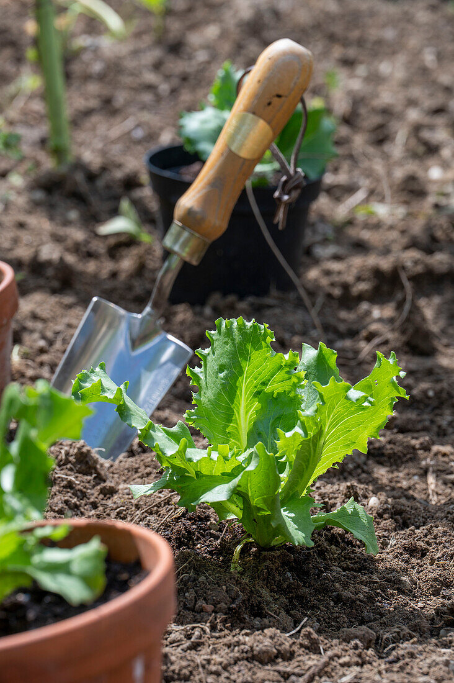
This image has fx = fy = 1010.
1. Does the lettuce plant near [263, 432] appear closer to the camera than the black plastic pot near [239, 239] in this picture? (yes/no)
yes
2. Depth comparison between the garden trowel and the point at [406, 177]: which is farther?
the point at [406, 177]
3. If you stretched a string from the lettuce plant near [263, 432] straight to the garden trowel near [185, 244], how long would it be?
around 6.4 inches
4. What distance is the point at [247, 233] from the camera at?
around 27.6 inches
5. I wonder if the point at [203, 416] is further away from the camera than the point at [190, 325]. (yes/no)
no
6. Determine the distance from the black plastic pot near [239, 239] to the point at [190, 325].
around 2.8 inches
